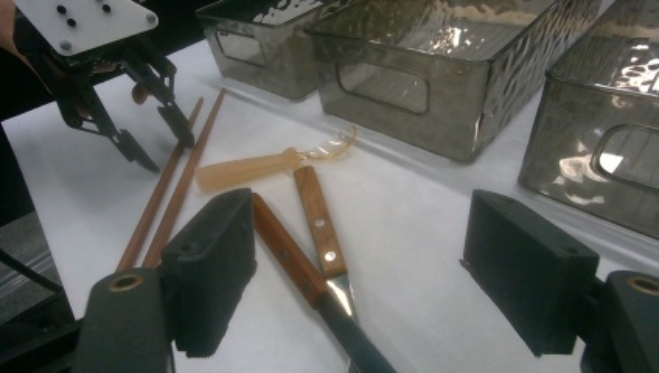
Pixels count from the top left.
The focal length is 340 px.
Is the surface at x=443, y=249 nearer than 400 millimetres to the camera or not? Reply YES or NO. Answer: YES
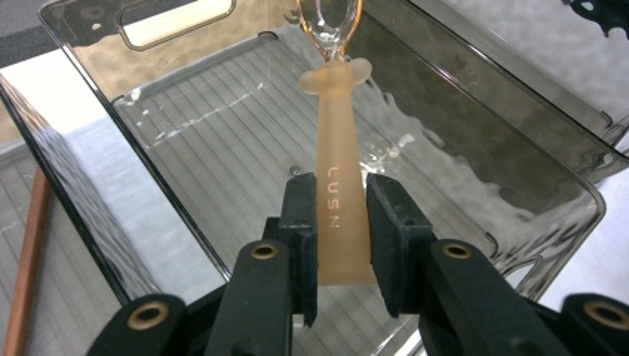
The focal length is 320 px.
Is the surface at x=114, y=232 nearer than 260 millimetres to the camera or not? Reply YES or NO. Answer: YES
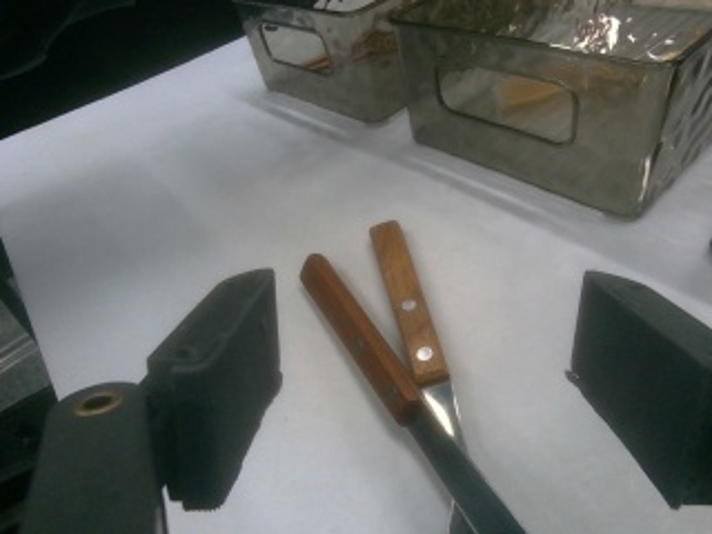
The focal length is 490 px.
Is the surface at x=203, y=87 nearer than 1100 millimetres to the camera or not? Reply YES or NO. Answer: YES
